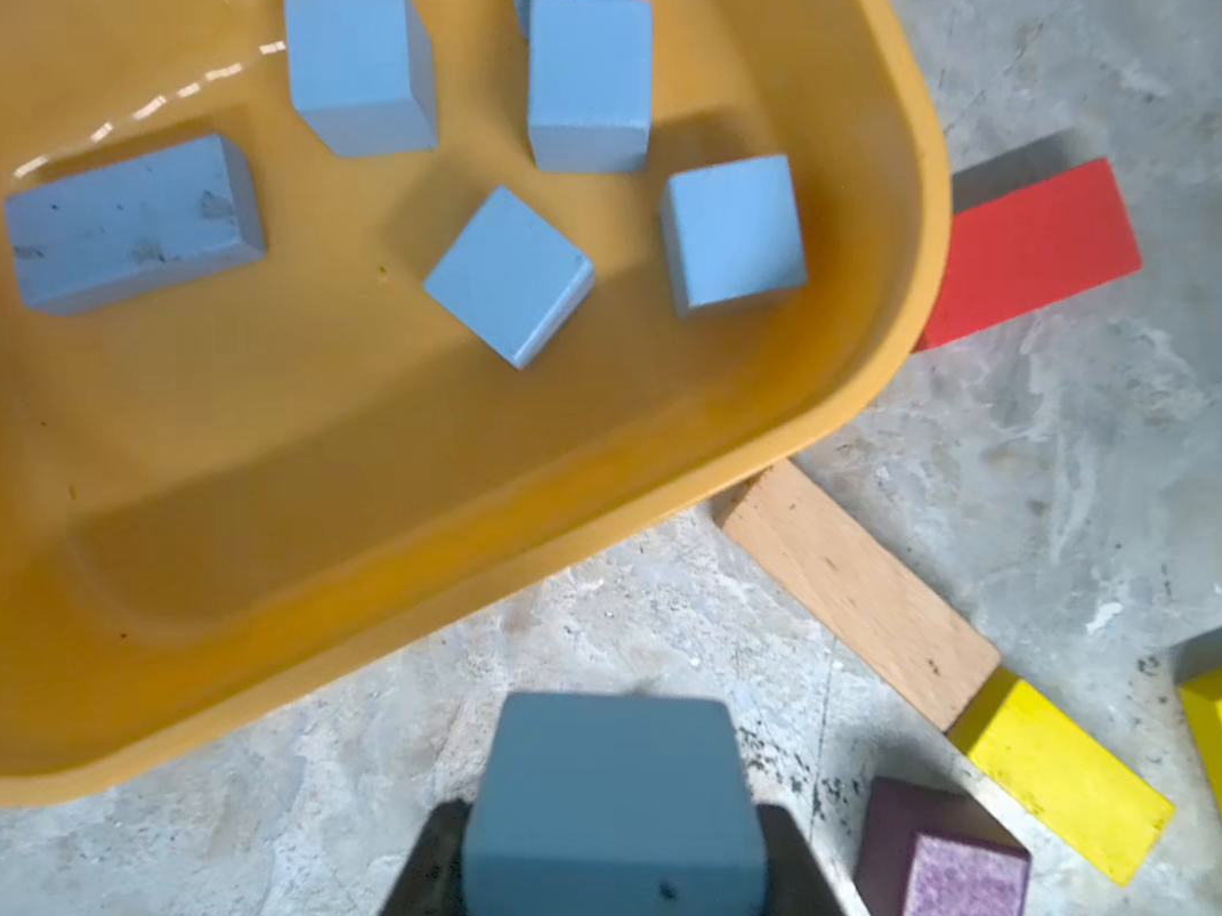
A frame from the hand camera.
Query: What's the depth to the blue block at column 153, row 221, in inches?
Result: 7.9 inches
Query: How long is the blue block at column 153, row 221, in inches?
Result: 2.5 inches
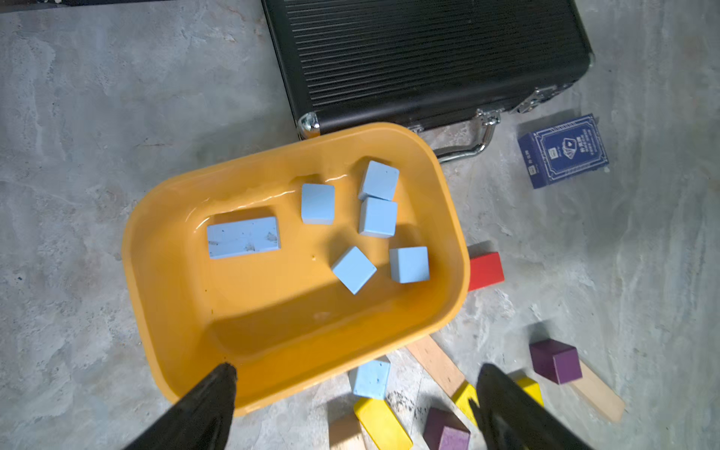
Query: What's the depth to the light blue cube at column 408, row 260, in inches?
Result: 9.3 inches
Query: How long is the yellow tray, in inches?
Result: 9.7 inches
